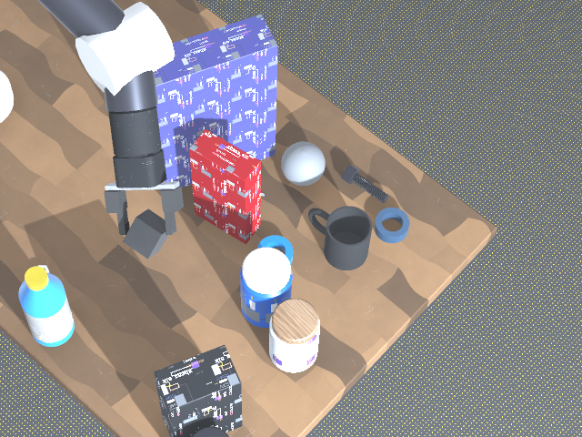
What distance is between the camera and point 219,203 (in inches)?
72.88

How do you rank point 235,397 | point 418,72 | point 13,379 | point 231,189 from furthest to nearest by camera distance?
point 418,72 → point 13,379 → point 231,189 → point 235,397

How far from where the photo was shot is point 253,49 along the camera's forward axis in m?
1.736

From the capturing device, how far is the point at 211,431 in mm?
1665

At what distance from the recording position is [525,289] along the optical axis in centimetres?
287.3

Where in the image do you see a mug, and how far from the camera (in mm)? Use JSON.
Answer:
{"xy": [344, 236], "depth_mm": 1915}

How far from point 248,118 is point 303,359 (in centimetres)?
36.1

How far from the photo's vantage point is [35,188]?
194.7 cm

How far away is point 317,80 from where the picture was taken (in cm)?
313.4

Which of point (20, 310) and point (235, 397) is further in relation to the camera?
point (20, 310)

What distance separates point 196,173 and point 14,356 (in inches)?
43.84

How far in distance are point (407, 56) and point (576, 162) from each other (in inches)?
19.32

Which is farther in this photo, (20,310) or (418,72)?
(418,72)

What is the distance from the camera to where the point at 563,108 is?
10.208 ft

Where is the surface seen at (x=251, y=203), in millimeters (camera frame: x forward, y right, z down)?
(1826, -56, -21)

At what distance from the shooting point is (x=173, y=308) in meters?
1.856

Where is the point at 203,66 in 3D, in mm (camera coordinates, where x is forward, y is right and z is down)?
(1721, -118, -204)

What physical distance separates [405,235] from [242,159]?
30.0cm
